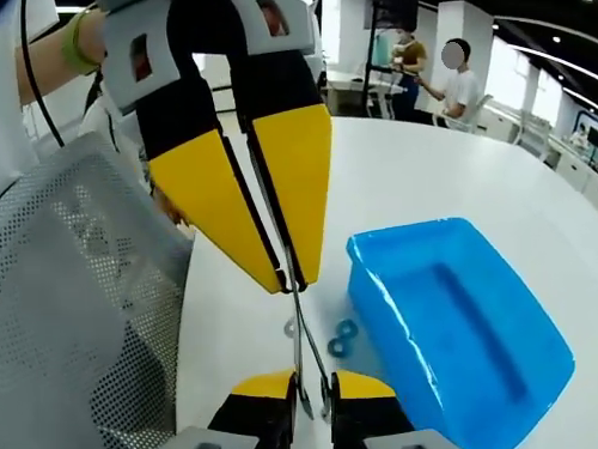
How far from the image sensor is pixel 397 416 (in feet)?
0.186

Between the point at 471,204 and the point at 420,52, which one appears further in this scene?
the point at 420,52

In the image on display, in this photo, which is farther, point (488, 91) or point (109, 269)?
point (488, 91)

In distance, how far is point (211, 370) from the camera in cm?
14.4

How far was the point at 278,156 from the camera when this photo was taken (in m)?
0.064

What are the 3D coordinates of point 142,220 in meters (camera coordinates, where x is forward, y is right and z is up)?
(0.200, -0.143, 0.006)

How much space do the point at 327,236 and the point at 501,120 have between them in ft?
10.266

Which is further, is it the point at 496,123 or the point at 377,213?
the point at 496,123

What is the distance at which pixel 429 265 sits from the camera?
210 millimetres

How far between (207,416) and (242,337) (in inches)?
2.54

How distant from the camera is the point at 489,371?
12.6 cm

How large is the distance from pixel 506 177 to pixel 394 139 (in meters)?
0.283

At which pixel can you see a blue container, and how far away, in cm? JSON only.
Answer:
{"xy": [464, 339], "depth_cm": 15.3}

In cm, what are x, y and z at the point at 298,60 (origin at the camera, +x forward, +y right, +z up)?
(6.5, -0.1, 5.0)

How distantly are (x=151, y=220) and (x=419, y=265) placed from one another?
0.248 meters

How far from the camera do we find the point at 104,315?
146 mm

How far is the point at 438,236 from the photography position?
0.635ft

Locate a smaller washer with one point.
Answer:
[291, 328]

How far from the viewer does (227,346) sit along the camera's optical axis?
160 millimetres

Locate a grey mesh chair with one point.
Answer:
(59, 290)
